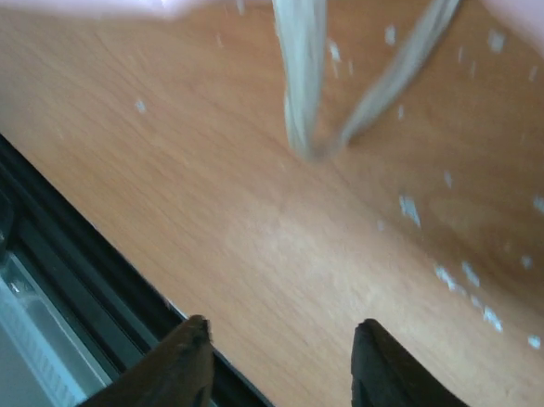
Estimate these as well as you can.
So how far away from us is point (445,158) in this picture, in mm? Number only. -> 146
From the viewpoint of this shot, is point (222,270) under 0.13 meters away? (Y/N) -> N
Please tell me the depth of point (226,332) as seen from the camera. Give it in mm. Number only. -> 210
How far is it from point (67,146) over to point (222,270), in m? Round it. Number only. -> 0.18
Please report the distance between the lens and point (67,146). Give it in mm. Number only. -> 289
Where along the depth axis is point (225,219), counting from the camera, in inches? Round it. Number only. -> 8
